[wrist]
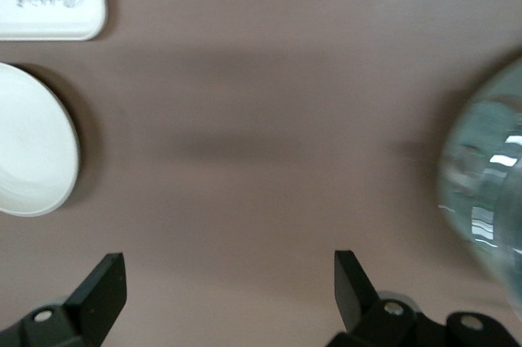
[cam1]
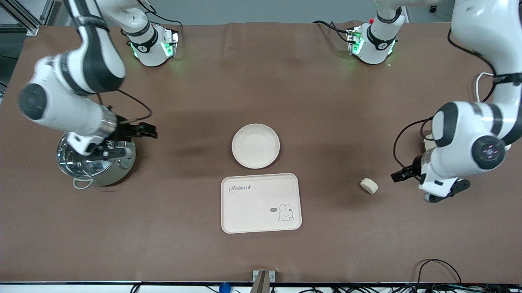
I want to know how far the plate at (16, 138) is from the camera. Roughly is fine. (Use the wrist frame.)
It's about 456 mm away.
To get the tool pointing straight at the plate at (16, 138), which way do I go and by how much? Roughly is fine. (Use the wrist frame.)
Just 293 mm left and 13 mm up.
